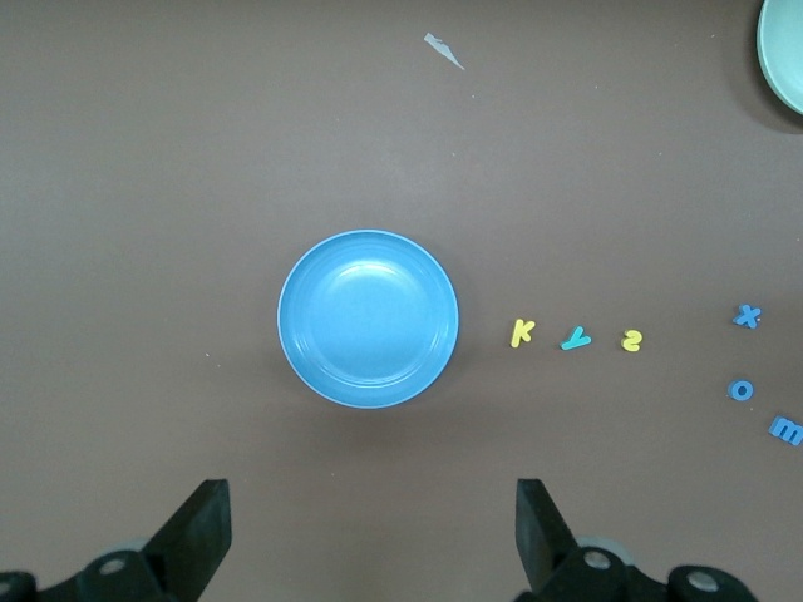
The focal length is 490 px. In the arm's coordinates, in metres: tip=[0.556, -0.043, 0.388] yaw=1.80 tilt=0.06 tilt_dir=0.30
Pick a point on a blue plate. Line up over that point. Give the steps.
Blue plate: pixel (369, 319)
Going straight down, the gripper lands at: (395, 312)
Offset right in the picture ≈ -0.029 m
Offset up in the picture ≈ -0.007 m
Picture right, in the arm's axes = (cos(yaw), sin(yaw)) = (cos(1.80), sin(1.80)) = (-0.227, 0.974)
Picture up, in the arm's axes = (-sin(yaw), cos(yaw)) = (-0.974, -0.227)
Move = offset right × picture right + offset up × picture up = -0.029 × (-0.227, 0.974) + (-0.007) × (-0.974, -0.227) = (0.013, -0.027) m
Goal = tip + move = (0.556, -0.043) + (0.013, -0.027) = (0.569, -0.070) m
Length of the move = √(0.013² + (-0.027)²) = 0.030 m
Lined up already (within 0.02 m)? 0.030 ≥ 0.02, so no
